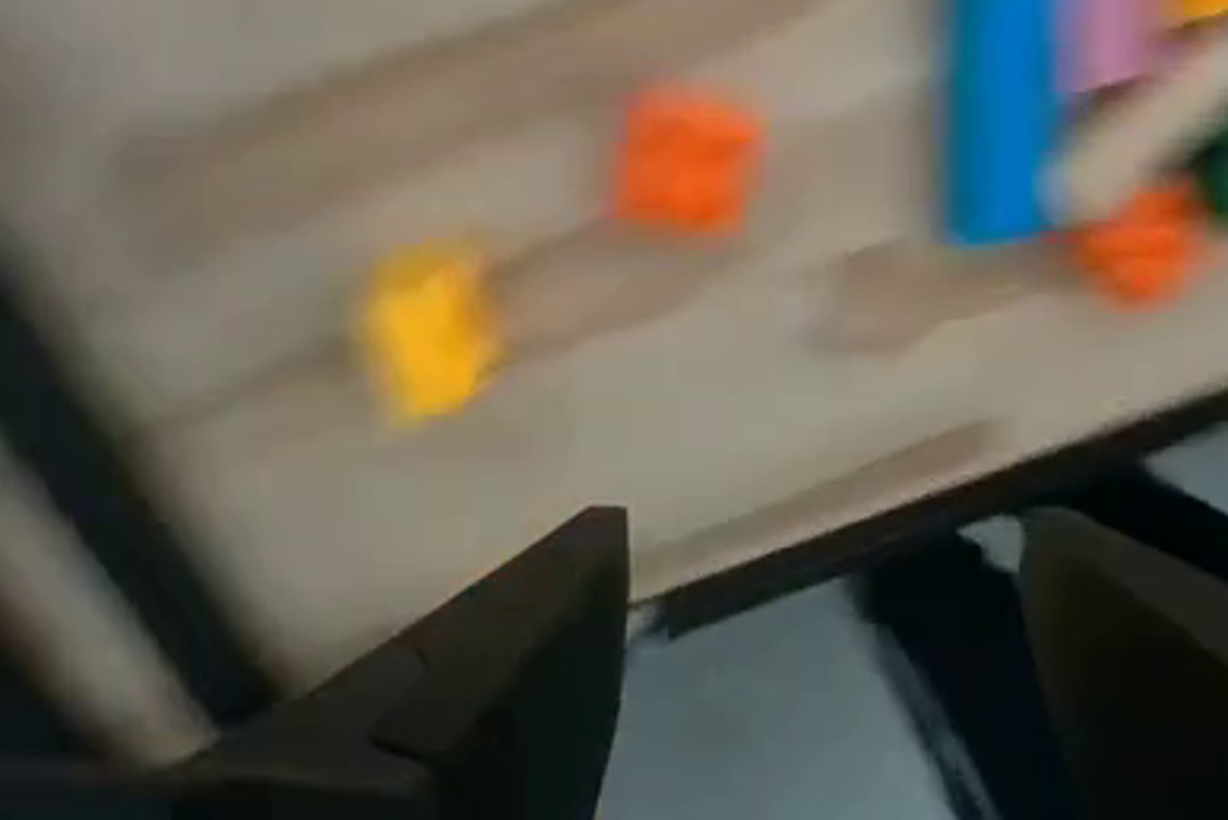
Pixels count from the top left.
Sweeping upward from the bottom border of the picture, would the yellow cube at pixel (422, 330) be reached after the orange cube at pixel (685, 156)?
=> no
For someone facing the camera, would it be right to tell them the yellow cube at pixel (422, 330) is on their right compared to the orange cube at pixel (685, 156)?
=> yes
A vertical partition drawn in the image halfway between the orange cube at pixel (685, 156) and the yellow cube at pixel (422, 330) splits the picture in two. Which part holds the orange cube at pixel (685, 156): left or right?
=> right
